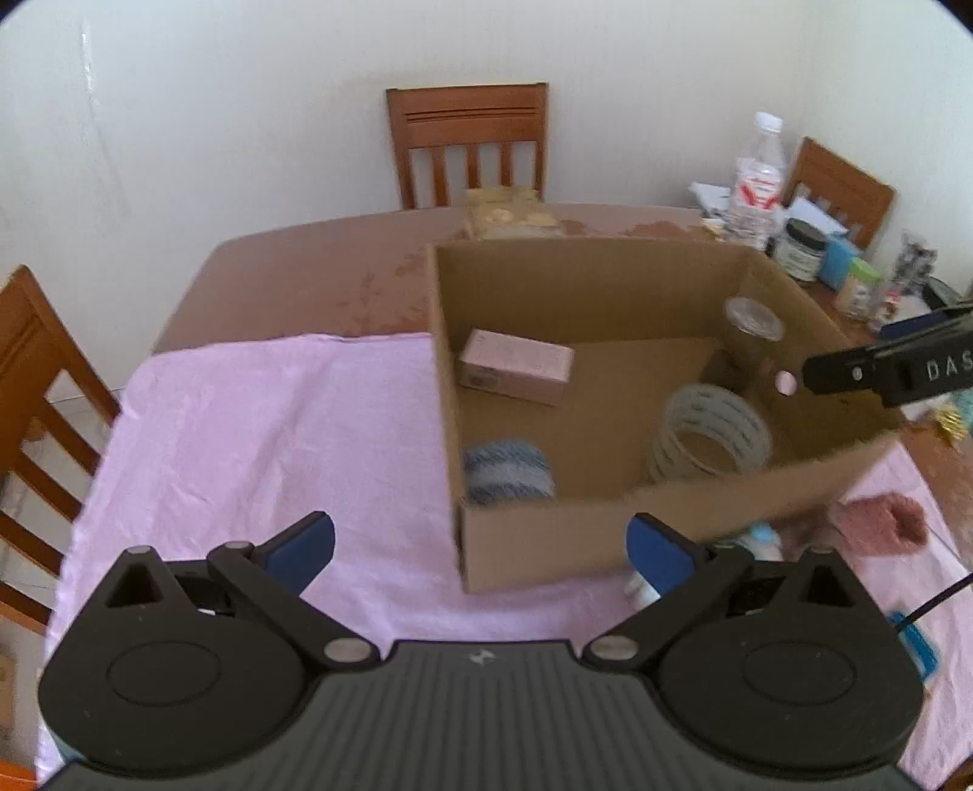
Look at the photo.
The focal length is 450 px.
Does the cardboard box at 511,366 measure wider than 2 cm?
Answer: yes
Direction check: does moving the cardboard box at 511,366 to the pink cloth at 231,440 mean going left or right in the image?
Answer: left
